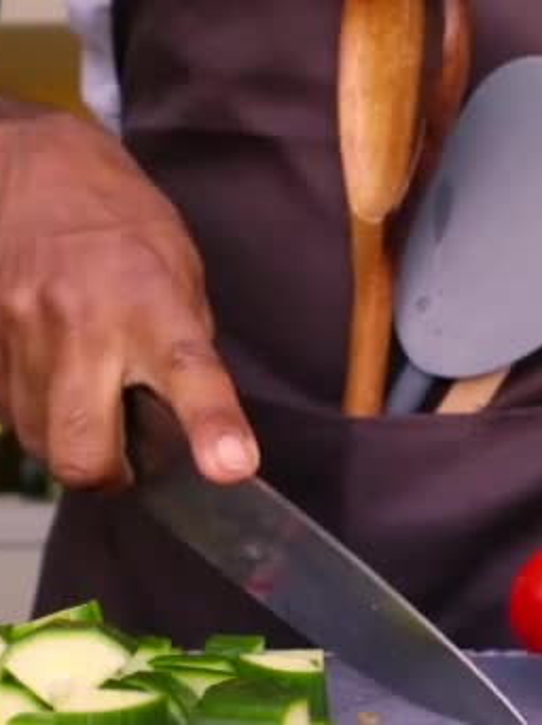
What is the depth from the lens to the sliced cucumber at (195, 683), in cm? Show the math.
Opposite edges: (165, 669), (232, 678)
Physical size across the line of sight ≈ 2.2 cm
Apparent size = √((232 - 165)² + (678 - 669)²) = 68 px
Focal length ≈ 2040 px
Depth = focal length · physical size / apparent size = 2040 · 2.2 / 68 = 66.0 cm
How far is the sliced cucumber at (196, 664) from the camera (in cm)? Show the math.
Opposite edges: (150, 660), (234, 666)
Physical size across the line of sight ≈ 2.7 cm
Apparent size = √((234 - 150)² + (666 - 660)²) = 84 px
Depth = focal length · physical size / apparent size = 2040 · 2.7 / 84 = 65.6 cm
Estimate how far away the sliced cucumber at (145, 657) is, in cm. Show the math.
Opposite edges: (121, 673), (172, 643)
Physical size across the line of sight ≈ 2.0 cm
Apparent size = √((172 - 121)² + (673 - 643)²) = 59 px
Depth = focal length · physical size / apparent size = 2040 · 2.0 / 59 = 69.2 cm
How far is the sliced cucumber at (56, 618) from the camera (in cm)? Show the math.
Opposite edges: (9, 629), (103, 613)
Physical size across the line of sight ≈ 3.3 cm
Apparent size = √((103 - 9)² + (629 - 613)²) = 95 px
Depth = focal length · physical size / apparent size = 2040 · 3.3 / 95 = 70.9 cm
